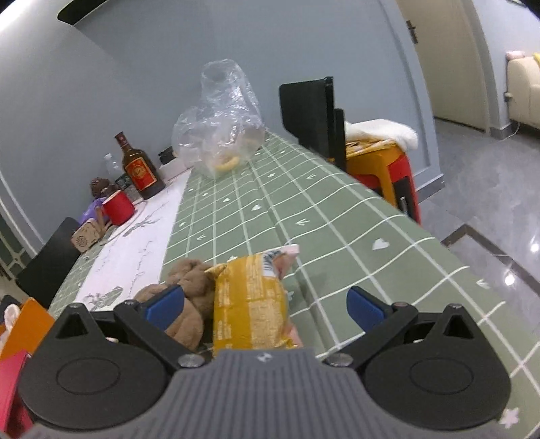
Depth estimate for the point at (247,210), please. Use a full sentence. The point at (247,210) appears at a camera distance of 37.9 centimeters.
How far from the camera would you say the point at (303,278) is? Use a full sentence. The camera is separated from the point at (303,278) by 22.0 centimeters.
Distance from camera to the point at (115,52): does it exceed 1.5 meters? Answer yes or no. no
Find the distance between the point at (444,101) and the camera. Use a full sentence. The distance from the camera to the point at (444,101) is 171.6 centimeters.
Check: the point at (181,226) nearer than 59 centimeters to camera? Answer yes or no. yes
